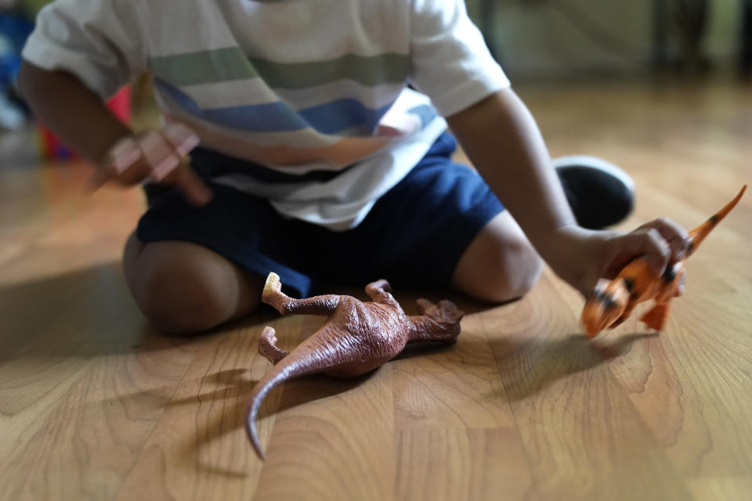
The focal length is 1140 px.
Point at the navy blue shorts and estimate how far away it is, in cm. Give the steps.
Pixel: (328, 255)
Opposite edges: (137, 233), (500, 211)
Size in the image = sqrt((500 - 137)^2 + (233 - 211)^2) = 364 px
Physical size: about 31.0 cm
Distance = focal length * physical size / size in the image = 1140 * 31.0 / 364 = 97.1 cm
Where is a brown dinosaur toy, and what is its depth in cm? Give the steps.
Pixel: (345, 337)
Opposite edges: (253, 389), (453, 304)
Size in the image = sqrt((453 - 253)^2 + (389 - 304)^2) = 217 px
Physical size: about 14.8 cm
Distance = focal length * physical size / size in the image = 1140 * 14.8 / 217 = 77.8 cm
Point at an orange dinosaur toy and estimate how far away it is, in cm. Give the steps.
Pixel: (643, 285)
Opposite edges: (585, 333), (745, 188)
Size in the image = sqrt((745 - 585)^2 + (333 - 188)^2) = 216 px
Physical size: about 14.7 cm
Distance = focal length * physical size / size in the image = 1140 * 14.7 / 216 = 77.6 cm
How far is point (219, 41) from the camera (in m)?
0.931
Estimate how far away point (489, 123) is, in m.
0.894
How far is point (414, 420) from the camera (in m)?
0.724
